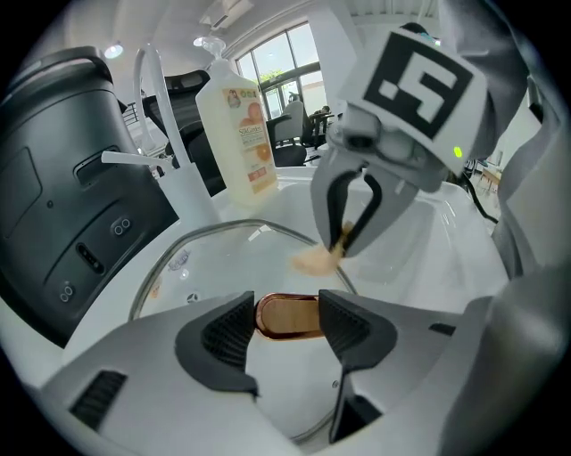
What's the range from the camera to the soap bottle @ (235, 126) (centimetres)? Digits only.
16.8
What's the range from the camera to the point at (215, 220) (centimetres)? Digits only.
19.0
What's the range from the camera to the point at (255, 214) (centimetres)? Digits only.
23.6
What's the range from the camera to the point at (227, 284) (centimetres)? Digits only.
20.1
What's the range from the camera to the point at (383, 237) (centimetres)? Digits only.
22.6
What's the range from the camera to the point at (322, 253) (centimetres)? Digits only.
14.7
